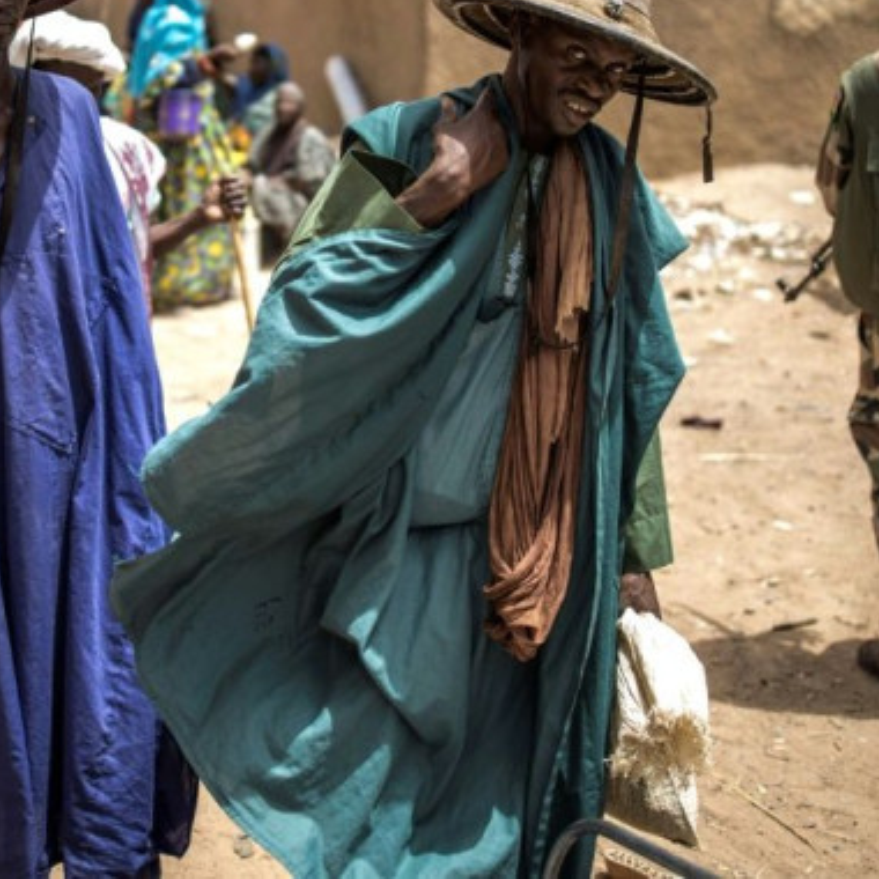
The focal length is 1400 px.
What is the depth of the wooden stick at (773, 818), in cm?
380.0
